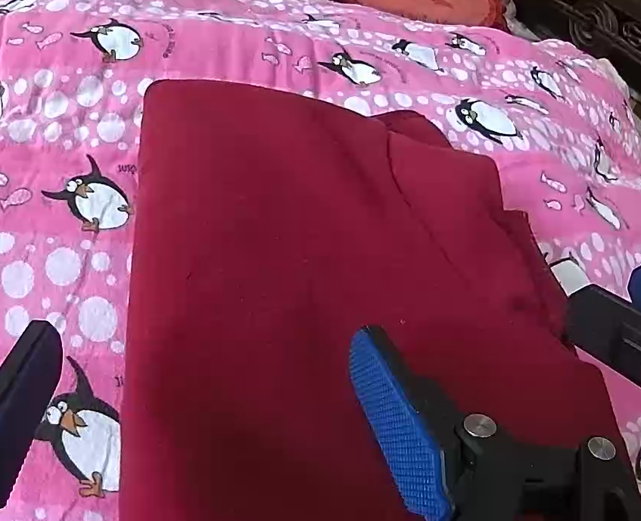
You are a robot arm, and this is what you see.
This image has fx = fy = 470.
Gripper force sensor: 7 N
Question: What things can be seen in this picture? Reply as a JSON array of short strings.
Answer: ["folded dark red cloth", "pink bedding with penguins", "black gripper with a blue textured pad", "orange item at the top edge"]

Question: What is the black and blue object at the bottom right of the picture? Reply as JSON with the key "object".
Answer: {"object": "gripper finger"}

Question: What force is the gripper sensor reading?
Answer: The gripper force sensor reads 7 N.

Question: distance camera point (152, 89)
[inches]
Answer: About 9.0 in.

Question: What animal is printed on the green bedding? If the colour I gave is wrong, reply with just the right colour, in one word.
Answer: Pink

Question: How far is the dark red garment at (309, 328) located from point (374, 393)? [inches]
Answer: About 1.9 in.

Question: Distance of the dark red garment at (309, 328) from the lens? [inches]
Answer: About 6.0 in.

